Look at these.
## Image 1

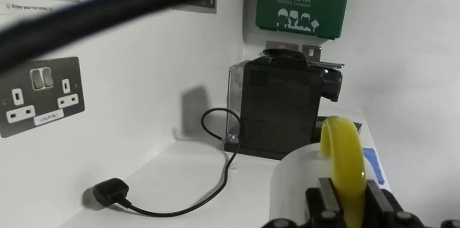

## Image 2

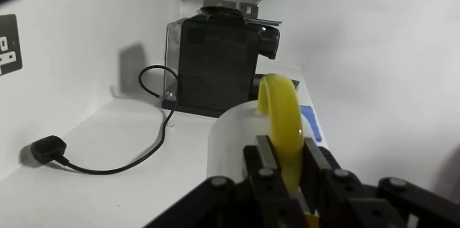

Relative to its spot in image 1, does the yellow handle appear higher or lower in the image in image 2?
Higher
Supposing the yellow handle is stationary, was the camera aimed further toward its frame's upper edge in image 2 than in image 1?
No
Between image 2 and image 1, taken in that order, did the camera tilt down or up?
Up
